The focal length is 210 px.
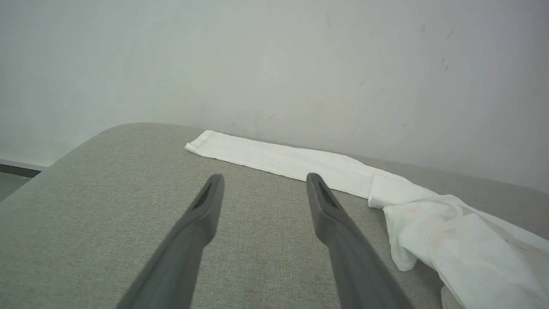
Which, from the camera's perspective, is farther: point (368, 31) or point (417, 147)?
point (417, 147)

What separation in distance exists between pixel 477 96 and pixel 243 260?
26.28 inches

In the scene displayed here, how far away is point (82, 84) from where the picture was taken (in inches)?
21.13

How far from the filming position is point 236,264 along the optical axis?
20.0cm

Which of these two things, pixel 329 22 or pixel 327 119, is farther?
pixel 327 119

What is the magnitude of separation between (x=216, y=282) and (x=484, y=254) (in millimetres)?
248

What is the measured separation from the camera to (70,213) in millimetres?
221

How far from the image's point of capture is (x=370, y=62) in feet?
1.55

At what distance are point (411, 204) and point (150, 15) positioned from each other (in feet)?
1.98

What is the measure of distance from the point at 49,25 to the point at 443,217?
0.85m

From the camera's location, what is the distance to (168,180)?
0.921 ft

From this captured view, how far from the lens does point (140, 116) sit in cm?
58.2

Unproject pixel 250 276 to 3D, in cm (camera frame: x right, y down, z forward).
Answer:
(-2.1, 10.4, 19.4)

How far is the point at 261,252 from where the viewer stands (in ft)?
0.70

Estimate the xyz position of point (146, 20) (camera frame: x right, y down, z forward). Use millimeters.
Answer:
(-282, -318, 448)

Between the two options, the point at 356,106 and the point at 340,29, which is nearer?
the point at 340,29

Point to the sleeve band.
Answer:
[283, 161]

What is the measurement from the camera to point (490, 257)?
7.08 inches
